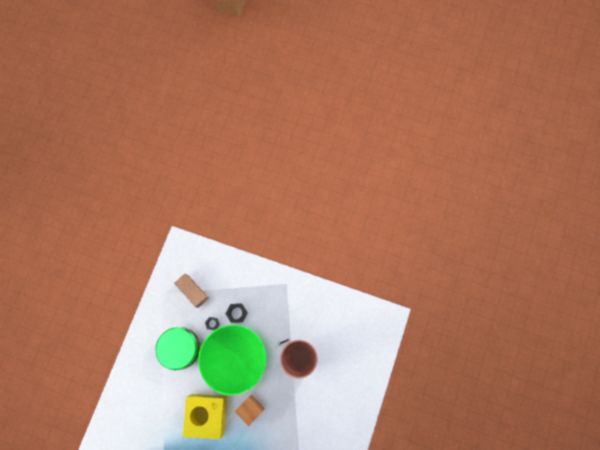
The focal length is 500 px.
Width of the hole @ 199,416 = 1.4 in
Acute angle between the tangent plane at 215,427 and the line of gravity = 89°
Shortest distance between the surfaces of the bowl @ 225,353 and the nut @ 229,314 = 0.5 in
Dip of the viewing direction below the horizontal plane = 77°
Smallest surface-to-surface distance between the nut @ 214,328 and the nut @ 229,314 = 0.8 in
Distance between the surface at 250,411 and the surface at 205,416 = 3.9 in
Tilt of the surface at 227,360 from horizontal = 1°
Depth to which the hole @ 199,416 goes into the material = 1.4 in
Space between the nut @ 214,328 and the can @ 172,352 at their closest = 1.0 in
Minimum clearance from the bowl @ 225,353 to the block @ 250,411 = 0.5 in
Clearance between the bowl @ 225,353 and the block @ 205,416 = 0.3 in
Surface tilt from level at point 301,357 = 0°
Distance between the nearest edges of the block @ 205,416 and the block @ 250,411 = 0.9 in
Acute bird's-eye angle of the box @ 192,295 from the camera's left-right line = 46°
